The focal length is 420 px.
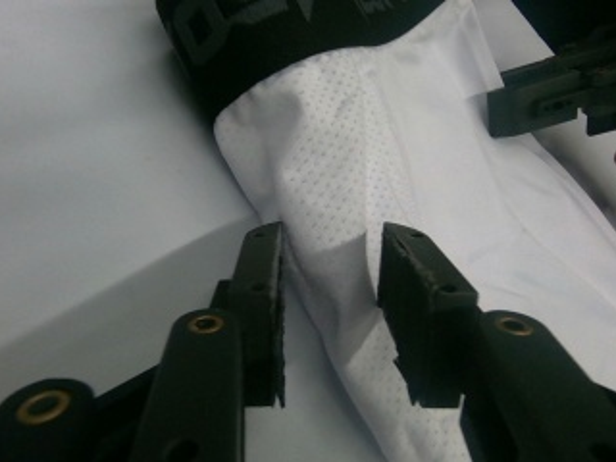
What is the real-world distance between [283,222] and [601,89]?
186 mm

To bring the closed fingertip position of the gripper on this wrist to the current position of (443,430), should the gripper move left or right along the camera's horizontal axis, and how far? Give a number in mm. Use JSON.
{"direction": "right", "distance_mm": 23}

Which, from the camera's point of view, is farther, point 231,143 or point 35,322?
point 231,143

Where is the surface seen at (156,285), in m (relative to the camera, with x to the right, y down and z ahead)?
(-0.034, 0.012, 0.092)

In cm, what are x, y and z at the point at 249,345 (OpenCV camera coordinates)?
(-1.0, 1.9, 6.8)

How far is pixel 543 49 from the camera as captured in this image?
14.20 inches

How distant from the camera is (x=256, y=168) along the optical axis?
10.6 centimetres

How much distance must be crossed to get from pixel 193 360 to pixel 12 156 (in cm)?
6.7

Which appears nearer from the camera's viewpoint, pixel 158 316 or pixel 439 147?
pixel 158 316

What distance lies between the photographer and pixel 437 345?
0.07 m

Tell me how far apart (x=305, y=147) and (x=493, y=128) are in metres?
0.16

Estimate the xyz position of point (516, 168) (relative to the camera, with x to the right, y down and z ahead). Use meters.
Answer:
(0.110, -0.033, 0.222)

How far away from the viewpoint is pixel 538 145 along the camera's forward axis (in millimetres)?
252

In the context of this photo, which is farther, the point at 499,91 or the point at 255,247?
the point at 499,91

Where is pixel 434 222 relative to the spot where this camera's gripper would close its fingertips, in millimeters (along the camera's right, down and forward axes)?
(40, -10, 44)

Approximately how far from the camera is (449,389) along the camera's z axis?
7.4cm

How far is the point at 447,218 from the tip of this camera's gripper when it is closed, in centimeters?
7.1

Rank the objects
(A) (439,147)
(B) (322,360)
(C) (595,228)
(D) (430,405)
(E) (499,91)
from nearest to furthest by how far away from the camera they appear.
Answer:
(D) (430,405)
(B) (322,360)
(A) (439,147)
(E) (499,91)
(C) (595,228)

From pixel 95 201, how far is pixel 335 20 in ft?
0.24

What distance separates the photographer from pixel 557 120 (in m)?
0.21

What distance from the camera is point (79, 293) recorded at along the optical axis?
3.25 inches

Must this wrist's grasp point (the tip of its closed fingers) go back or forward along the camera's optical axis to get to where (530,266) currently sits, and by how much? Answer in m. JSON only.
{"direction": "forward", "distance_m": 0.074}

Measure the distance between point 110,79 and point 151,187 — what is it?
0.03m

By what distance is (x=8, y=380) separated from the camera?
7.0 centimetres

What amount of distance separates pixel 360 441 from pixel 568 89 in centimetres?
19.2

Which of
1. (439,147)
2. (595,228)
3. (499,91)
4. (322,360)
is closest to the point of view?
(322,360)

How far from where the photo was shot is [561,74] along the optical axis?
202mm
